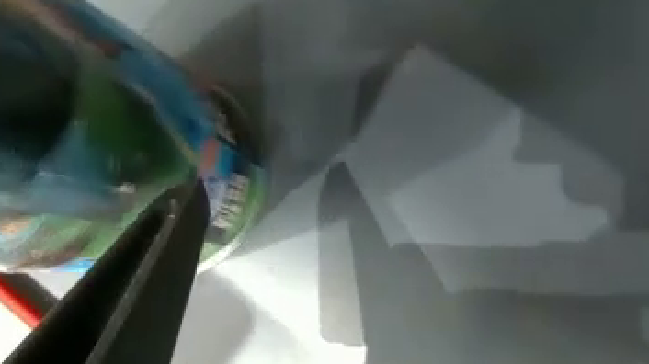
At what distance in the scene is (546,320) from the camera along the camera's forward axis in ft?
0.589

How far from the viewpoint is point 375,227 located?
0.652 ft

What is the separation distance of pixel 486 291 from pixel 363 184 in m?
0.054

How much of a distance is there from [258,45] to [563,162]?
4.51 inches

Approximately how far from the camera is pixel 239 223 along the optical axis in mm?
196

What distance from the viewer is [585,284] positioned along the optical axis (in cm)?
17.9

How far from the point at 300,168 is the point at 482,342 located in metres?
0.084

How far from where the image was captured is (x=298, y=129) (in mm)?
213

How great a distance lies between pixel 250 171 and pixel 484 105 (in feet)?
0.264

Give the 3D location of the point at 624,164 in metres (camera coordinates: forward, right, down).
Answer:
(0.185, 0.097, -0.006)

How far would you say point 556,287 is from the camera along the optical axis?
0.595 ft

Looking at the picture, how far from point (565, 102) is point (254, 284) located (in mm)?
121

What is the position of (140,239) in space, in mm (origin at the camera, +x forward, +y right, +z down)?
(104, -30, 10)

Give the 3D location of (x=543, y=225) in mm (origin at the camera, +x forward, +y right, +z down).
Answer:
(186, 71, 14)

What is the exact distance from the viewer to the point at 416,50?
8.27 inches

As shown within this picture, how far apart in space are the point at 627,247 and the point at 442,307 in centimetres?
6.2

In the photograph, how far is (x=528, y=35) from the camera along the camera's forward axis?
20.2 cm

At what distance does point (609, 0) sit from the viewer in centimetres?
19.8
